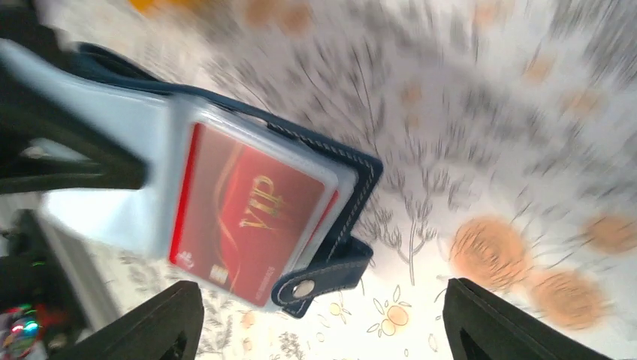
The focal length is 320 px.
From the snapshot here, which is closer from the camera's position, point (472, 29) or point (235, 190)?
point (235, 190)

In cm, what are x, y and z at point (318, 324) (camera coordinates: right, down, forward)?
(-0.1, 9.8, 22.2)

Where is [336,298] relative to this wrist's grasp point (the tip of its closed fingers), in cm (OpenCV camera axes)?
(0.9, 4.4, 12.3)

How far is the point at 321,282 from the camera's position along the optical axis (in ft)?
0.465

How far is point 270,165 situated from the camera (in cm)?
12.0

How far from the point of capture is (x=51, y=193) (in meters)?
0.153

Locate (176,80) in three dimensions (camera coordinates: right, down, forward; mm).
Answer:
(-142, -102, 318)

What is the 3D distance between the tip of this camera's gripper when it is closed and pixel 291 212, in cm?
3.9

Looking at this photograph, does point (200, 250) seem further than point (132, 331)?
Yes

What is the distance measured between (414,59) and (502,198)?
103 millimetres

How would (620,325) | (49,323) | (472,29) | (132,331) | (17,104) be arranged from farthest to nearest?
(49,323) > (472,29) > (620,325) > (17,104) > (132,331)

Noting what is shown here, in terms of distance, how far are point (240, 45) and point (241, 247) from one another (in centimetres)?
21.2

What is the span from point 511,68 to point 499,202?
78mm

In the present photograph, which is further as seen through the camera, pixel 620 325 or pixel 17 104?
pixel 620 325

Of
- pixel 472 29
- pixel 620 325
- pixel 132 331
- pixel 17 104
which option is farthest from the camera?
pixel 472 29

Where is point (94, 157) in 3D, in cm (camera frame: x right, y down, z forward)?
(-9.2, -1.0, 13.1)

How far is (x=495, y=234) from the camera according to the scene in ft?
0.588

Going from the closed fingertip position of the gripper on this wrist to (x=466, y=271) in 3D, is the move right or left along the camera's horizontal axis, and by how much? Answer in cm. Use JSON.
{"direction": "right", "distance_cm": 8.2}

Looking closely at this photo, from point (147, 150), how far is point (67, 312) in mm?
331

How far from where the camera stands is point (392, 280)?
0.202 meters

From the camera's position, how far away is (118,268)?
0.332 meters

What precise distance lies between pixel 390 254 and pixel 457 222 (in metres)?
0.046

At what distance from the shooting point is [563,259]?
16.4cm

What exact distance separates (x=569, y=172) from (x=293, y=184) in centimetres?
14.8

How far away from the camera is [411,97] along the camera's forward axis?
0.209m

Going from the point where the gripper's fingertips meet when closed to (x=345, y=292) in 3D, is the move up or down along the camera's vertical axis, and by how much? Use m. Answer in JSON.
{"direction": "down", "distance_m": 0.040}

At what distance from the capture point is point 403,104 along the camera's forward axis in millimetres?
211
